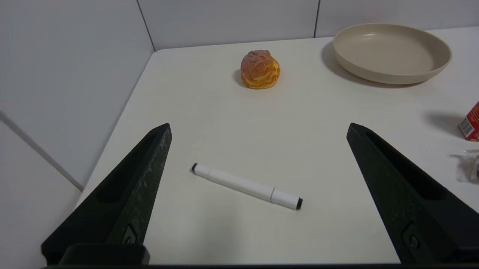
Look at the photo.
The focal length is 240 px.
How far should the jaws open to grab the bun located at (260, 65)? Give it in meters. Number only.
0.072
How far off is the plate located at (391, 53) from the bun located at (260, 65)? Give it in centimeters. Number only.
28.0
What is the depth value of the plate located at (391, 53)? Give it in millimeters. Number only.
484
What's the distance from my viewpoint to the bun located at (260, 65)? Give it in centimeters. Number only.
42.7
